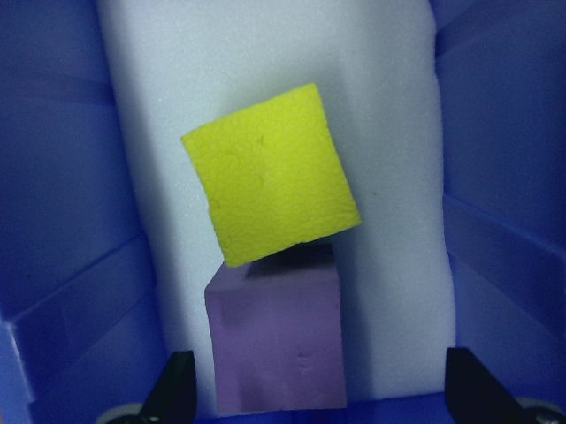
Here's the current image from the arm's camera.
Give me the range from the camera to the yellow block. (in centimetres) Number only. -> 16.2
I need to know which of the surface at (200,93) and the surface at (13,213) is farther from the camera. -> surface at (200,93)
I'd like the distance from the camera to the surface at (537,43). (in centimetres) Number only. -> 12.7
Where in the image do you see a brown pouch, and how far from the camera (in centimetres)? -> No brown pouch visible
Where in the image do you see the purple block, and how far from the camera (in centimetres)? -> (276,340), 17.6 cm
